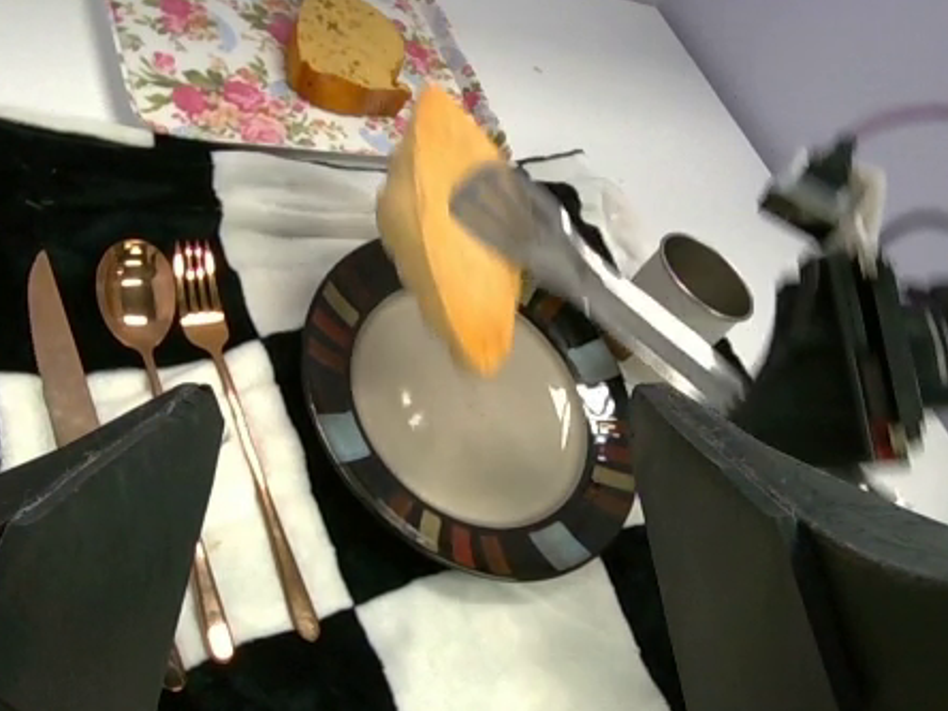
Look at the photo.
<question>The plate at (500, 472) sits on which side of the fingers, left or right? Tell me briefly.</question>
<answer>It's right for the plate at (500, 472).</answer>
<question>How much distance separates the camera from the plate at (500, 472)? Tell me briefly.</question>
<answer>About 18.6 inches from the camera.</answer>
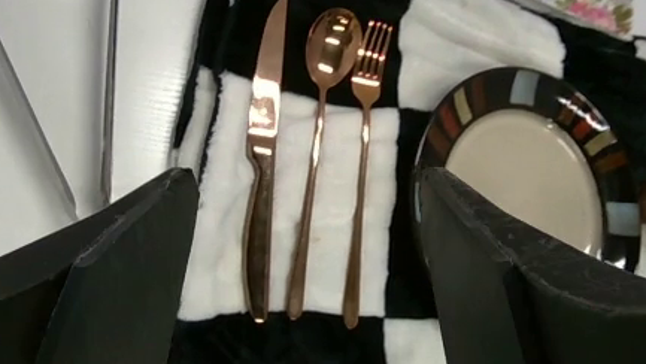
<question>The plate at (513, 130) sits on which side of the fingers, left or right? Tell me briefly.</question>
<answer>It's right for the plate at (513, 130).</answer>
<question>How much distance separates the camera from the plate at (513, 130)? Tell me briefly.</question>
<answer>About 18.3 inches from the camera.</answer>
